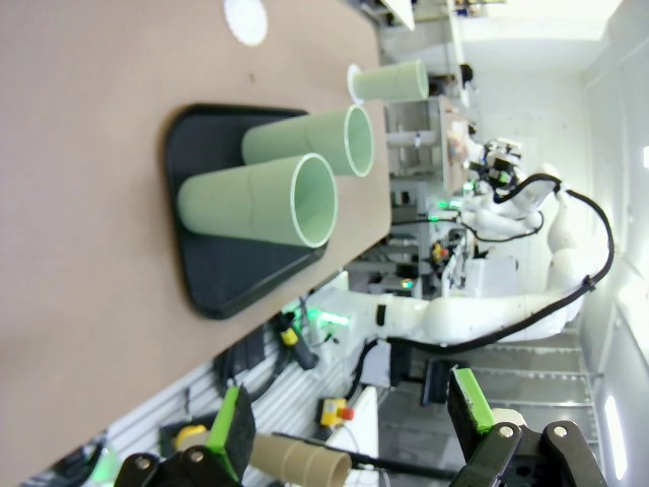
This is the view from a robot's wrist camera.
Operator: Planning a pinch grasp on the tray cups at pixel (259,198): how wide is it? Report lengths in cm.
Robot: Probably around 7.3 centimetres.
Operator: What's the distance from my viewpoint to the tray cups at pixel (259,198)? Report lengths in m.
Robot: The camera is 0.320 metres from the tray cups at pixel (259,198).
